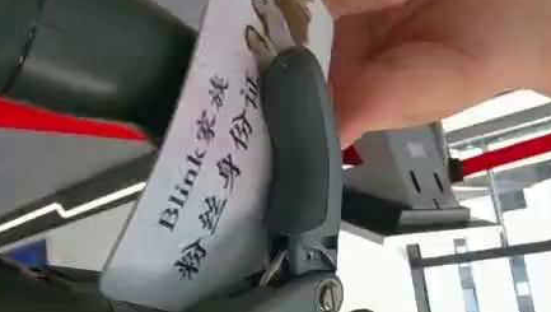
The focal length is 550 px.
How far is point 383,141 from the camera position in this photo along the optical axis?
3.647ft

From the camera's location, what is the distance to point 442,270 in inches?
130.77

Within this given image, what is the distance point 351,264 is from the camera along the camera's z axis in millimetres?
2867

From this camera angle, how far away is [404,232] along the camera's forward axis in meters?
0.976

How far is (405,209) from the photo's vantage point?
104.1 centimetres

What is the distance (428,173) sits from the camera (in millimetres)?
1163

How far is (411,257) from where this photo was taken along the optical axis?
326.6 centimetres
